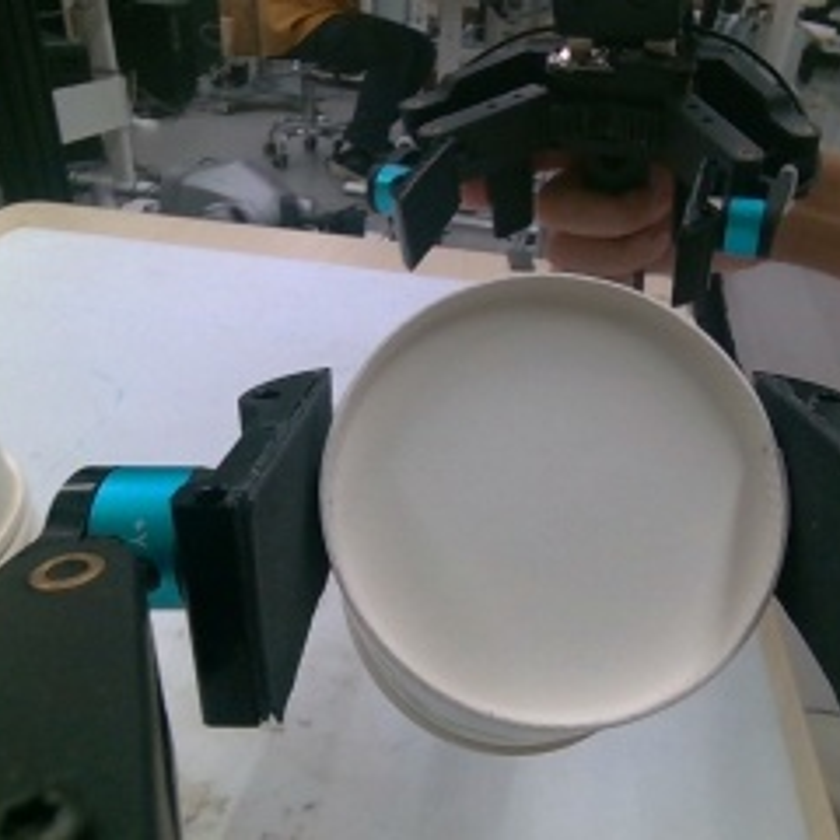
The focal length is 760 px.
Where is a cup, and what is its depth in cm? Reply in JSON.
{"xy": [551, 498], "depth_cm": 8.2}
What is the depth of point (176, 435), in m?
0.366
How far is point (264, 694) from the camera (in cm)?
7.7
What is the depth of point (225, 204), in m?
1.928
